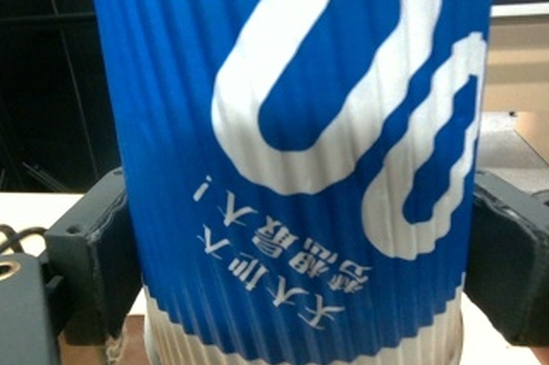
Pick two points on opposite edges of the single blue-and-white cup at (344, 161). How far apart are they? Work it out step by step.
Physical span ~ 5.7 cm
Endpoints: (123, 161), (475, 161)
Span in pixels = 475 - 123 = 352 px
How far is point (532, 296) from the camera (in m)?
0.067
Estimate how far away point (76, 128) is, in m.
1.353
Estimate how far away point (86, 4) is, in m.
1.163
